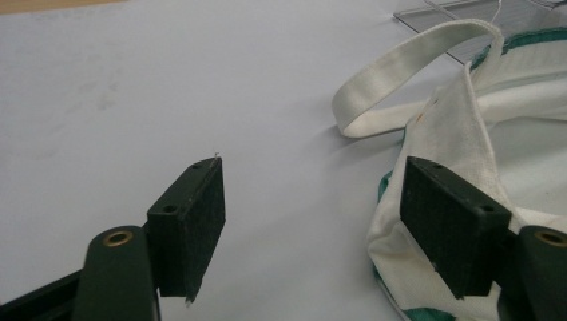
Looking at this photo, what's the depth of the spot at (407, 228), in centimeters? 9.6 cm
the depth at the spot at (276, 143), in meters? 0.214 m
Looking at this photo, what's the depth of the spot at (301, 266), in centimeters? 15.8 cm
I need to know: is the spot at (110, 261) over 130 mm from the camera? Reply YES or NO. NO
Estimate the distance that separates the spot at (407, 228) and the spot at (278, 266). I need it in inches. 3.3 in
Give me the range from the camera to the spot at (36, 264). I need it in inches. 5.9 in
